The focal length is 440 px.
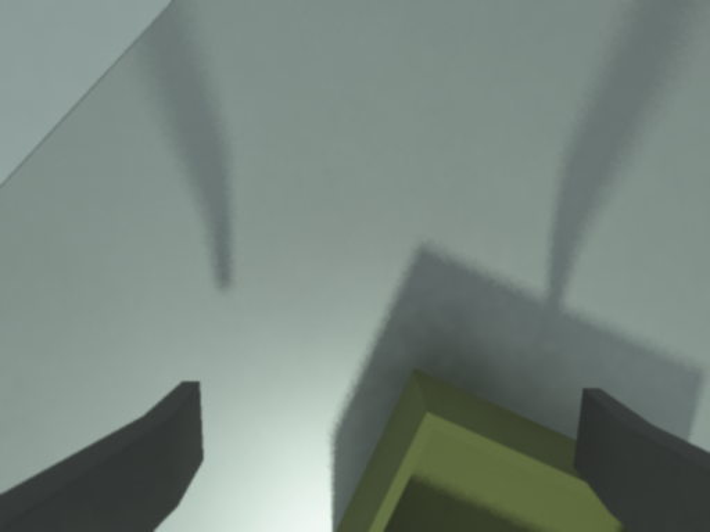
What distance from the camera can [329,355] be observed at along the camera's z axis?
0.478ft

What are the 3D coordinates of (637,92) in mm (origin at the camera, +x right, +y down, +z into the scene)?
(85, -53, 134)

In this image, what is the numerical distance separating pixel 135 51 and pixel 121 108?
0.70 inches

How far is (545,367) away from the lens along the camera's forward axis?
5.67 inches

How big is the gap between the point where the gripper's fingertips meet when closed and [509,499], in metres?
0.064

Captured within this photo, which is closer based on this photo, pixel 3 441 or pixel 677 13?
pixel 677 13

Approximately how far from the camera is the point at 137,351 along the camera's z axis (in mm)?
148

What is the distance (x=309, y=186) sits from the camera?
140mm

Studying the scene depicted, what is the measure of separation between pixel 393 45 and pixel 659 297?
0.115 meters

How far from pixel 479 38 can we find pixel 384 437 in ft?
0.417

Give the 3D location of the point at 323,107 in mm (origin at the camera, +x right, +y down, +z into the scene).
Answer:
(-10, -49, 138)

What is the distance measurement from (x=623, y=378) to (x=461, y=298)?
0.059 meters

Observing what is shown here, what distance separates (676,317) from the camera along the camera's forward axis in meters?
0.141

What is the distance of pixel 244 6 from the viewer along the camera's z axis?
0.135 m

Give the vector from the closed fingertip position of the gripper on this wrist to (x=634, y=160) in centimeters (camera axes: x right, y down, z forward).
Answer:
(7.7, -7.3, 2.3)

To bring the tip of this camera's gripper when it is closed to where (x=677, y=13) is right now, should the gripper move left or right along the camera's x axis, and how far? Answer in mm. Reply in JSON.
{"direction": "right", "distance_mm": 87}

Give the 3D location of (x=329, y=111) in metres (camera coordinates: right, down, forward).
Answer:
(-0.008, -0.048, 0.138)

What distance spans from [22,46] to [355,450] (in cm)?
130.2

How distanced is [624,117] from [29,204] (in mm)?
189

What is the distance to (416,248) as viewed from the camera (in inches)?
5.56

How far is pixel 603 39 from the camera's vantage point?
13.3 centimetres

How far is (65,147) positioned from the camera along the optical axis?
141mm

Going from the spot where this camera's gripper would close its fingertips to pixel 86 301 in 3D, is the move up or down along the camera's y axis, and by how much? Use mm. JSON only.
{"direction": "up", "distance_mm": 29}
